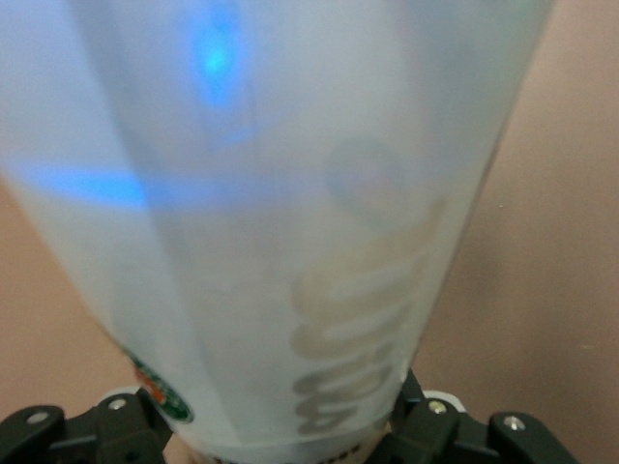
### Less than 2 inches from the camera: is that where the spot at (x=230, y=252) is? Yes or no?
no

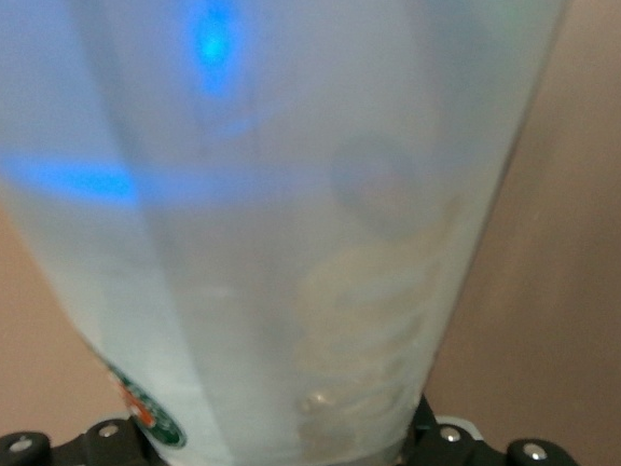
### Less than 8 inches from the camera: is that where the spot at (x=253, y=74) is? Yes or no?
yes

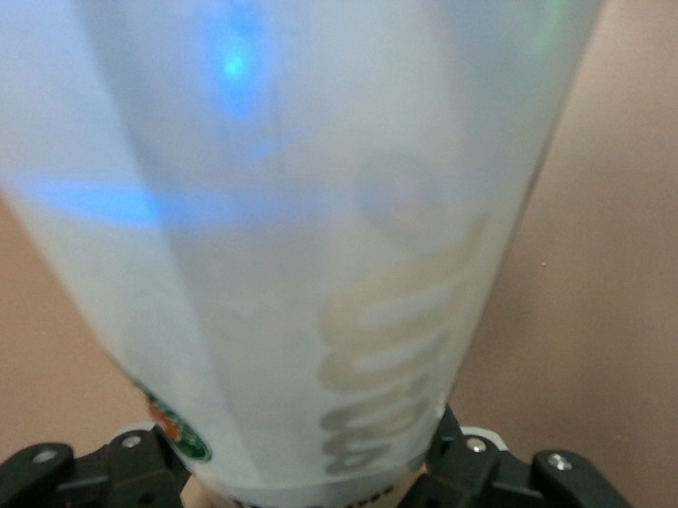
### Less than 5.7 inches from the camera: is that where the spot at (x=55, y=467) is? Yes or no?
yes

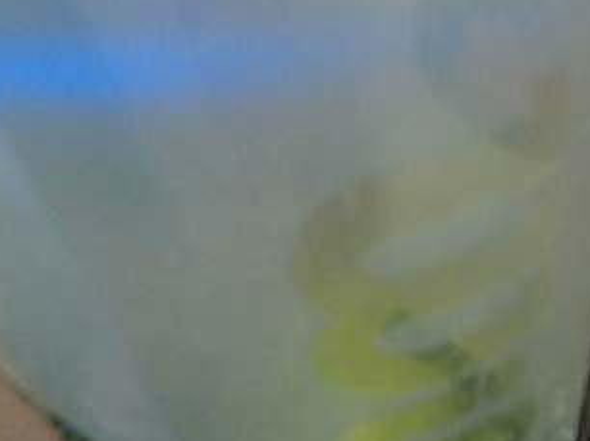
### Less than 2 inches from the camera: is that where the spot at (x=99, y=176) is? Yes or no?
no

